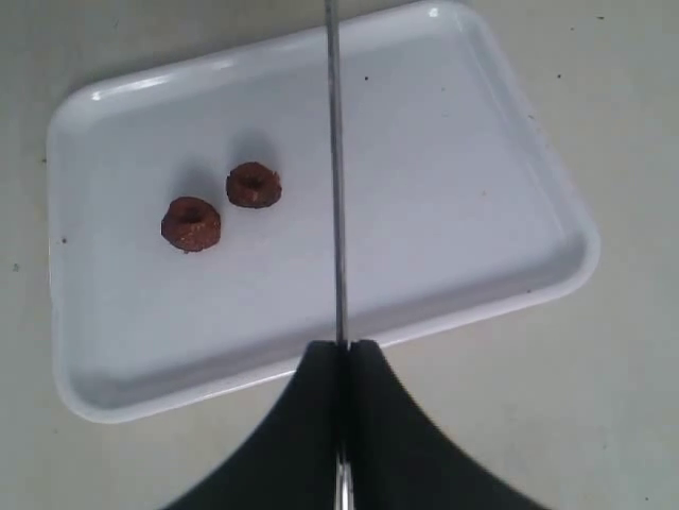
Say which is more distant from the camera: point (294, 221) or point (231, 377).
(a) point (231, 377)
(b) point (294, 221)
(b)
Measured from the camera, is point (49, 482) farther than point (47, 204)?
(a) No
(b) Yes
(a)
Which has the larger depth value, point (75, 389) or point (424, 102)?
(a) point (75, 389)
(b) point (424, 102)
(b)
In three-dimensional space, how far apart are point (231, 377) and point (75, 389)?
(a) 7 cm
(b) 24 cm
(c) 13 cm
(a)
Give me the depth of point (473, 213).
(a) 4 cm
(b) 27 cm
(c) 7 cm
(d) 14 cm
(b)
